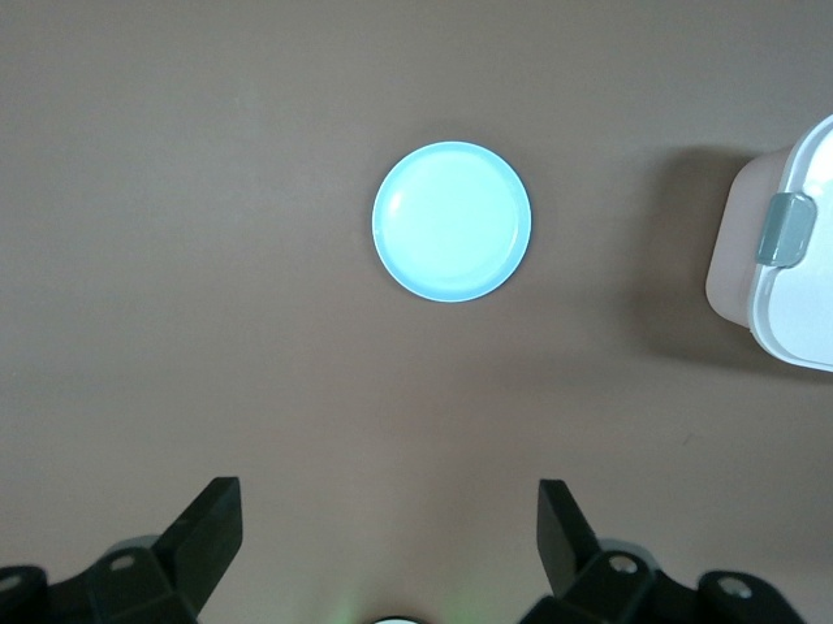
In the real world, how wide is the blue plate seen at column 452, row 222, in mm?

188 millimetres

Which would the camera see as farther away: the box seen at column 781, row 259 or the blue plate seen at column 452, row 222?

the blue plate

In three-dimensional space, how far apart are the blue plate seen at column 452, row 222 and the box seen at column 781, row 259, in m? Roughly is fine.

Roughly 0.33 metres.

